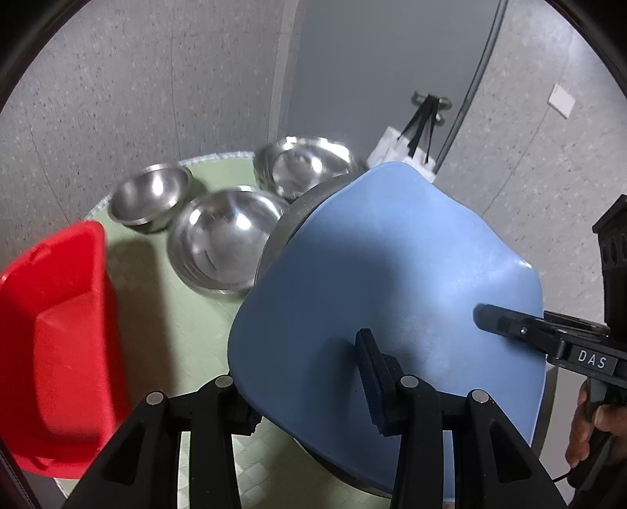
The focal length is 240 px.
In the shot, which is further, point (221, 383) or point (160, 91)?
point (160, 91)

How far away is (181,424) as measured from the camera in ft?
0.21

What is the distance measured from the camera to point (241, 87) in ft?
3.22

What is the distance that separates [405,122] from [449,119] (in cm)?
22.1

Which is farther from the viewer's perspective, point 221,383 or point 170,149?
point 170,149

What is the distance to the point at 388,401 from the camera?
2.82 inches

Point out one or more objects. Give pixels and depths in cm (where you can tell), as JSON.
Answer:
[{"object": "table", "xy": [183, 325], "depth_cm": 26.7}, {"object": "small bowl", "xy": [151, 201], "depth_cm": 34.6}, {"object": "blue plate", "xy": [392, 297]}, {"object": "red plastic tub", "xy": [58, 333]}, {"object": "larger bowl", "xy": [227, 246]}]

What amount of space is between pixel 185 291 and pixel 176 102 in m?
1.01

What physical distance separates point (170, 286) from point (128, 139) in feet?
2.95

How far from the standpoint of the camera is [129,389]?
0.670ft

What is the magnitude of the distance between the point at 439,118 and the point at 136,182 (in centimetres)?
112.8

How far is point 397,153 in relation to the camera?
100.0cm

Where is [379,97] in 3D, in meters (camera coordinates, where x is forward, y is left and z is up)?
(0.925, -0.309, 0.850)

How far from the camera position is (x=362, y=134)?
3.710ft

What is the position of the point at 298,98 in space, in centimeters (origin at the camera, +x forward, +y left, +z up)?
(117.1, 9.5, 103.9)

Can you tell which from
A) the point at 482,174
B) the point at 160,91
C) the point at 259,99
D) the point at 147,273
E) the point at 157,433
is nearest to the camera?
the point at 157,433

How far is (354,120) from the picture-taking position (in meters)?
1.09

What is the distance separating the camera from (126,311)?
0.26m
